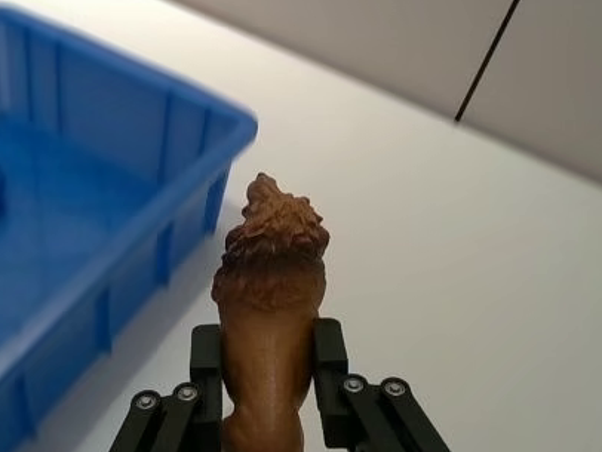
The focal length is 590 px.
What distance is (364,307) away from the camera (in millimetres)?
321

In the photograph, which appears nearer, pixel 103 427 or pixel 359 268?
pixel 103 427

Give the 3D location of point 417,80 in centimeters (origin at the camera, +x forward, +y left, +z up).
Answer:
(49.5, -9.7, 12.3)

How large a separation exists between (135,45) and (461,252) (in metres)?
0.303

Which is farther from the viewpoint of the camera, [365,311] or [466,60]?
[466,60]

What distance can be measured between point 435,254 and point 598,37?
8.11 inches

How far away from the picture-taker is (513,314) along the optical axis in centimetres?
34.5

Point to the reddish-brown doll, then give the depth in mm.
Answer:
(270, 268), 162 mm

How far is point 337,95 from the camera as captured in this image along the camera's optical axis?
481 mm

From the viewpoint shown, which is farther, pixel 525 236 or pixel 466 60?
pixel 466 60

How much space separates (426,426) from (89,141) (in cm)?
27.3

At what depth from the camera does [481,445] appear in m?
0.279

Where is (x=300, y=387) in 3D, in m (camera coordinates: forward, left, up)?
(0.160, 0.000, -0.043)

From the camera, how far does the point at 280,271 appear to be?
16.2 centimetres

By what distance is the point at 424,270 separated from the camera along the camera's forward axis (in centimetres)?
35.5

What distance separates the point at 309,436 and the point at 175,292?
0.310ft

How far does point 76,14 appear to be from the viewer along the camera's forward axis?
1.573 ft

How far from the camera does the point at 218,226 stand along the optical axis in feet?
1.099
